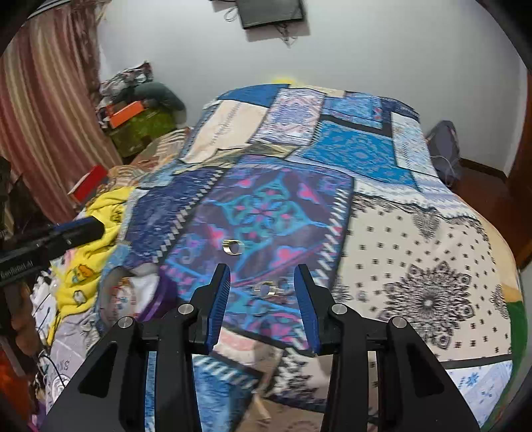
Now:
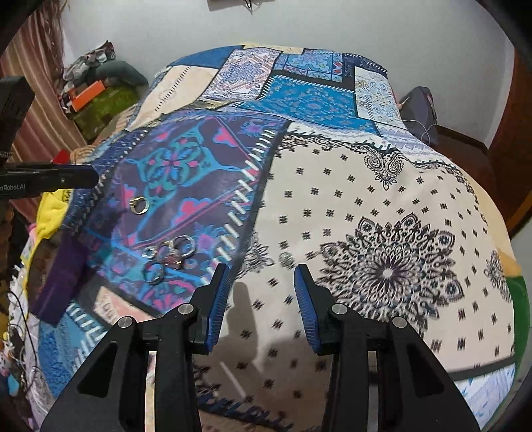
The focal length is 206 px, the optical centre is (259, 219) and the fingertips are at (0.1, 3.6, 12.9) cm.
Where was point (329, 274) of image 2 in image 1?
[390, 305]
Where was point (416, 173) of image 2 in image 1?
[448, 229]
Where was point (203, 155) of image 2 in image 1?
[293, 209]
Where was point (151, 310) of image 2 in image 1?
[260, 337]
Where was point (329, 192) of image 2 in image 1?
[389, 246]
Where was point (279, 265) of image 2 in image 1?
[356, 299]
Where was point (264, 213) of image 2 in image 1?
[345, 261]
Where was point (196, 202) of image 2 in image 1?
[292, 250]
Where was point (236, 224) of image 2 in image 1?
[325, 269]
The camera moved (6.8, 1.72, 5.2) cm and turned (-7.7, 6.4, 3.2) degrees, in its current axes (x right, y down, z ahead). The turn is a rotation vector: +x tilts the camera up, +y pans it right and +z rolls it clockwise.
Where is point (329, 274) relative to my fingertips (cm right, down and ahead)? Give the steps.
Match in image 1: (390, 305)
Lens distortion: too large to triangulate
Depth ≈ 13.2 cm
Right of the camera ≈ 4.8 cm
Down from the camera ≈ 3.7 cm
From the fingertips = (right, down, depth) - fingertips = (4.8, 3.7, 13.2) - (0.1, 3.6, 12.9) = (4.7, 0.1, 0.3) cm
If I closed now, would that point be between the fingertips? maybe
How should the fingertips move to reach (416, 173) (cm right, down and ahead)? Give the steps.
Match in image 1: (448, 229)
Lens distortion: too large to triangulate
Depth ≈ 14.7 cm
Right of the camera ≈ 14.7 cm
Down from the camera ≈ -4.3 cm
From the fingertips = (right, down, depth) - fingertips = (14.7, -4.3, 14.7) - (0.1, 3.6, 12.9) = (14.6, -7.9, 1.8) cm
If I closed now, would that point be between the fingertips? no
